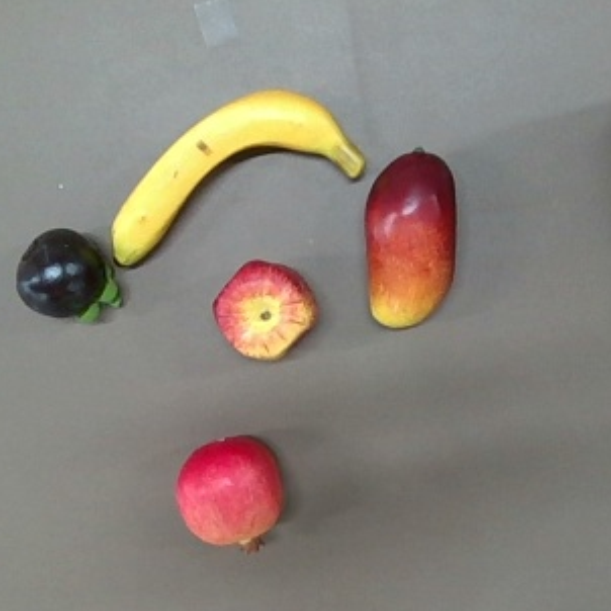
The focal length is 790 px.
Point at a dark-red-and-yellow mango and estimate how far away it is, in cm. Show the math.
Pixel: (409, 217)
Edge pixels: (410, 152), (410, 326)
Apparent span = 326 - 152 = 174 px
True span ~ 11.9 cm
Distance = focal length * true span / apparent span = 790 * 11.9 / 174 = 54.0 cm
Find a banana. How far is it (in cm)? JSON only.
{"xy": [266, 118], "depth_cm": 52.9}
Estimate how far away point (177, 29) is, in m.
0.55
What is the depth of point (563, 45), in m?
0.55
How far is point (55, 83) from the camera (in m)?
0.56
